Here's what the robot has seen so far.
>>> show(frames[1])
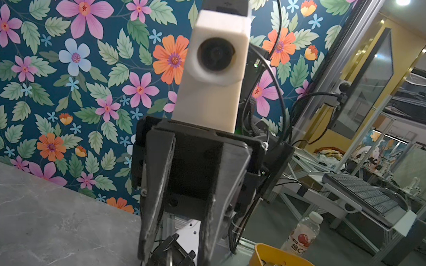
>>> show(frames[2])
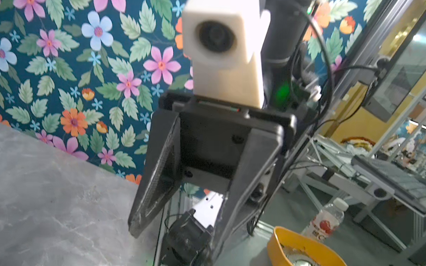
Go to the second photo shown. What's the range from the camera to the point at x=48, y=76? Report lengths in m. From the look of it, the point at x=48, y=76 is 0.644 meters from the camera.
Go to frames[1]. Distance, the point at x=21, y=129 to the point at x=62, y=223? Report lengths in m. The real-world distance between the point at x=21, y=129 and the point at x=62, y=223 is approximately 0.322 meters.
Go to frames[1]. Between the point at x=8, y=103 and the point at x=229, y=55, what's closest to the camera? In the depth comparison of the point at x=8, y=103 and the point at x=229, y=55, the closer one is the point at x=229, y=55.
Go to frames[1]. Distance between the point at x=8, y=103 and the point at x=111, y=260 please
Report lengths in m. In the real scene, the point at x=8, y=103 and the point at x=111, y=260 are separated by 0.517 meters, point to point.
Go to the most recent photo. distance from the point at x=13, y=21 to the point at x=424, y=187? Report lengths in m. In the real scene, the point at x=13, y=21 and the point at x=424, y=187 are separated by 1.132 meters, point to point.
